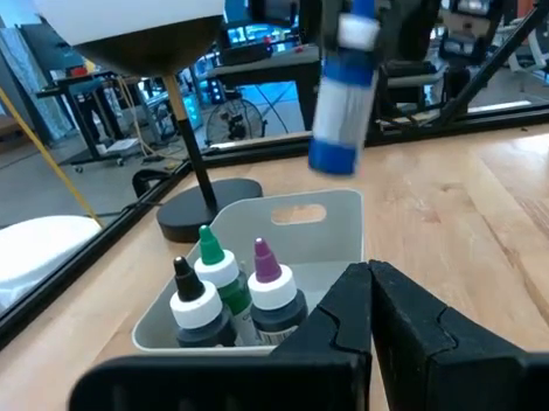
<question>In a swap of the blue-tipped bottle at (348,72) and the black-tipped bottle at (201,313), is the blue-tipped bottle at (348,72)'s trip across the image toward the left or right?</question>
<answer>left</answer>
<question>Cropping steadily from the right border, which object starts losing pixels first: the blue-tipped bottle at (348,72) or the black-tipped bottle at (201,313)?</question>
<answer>the blue-tipped bottle</answer>
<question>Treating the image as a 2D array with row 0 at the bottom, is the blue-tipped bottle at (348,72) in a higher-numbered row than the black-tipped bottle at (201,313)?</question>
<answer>yes</answer>
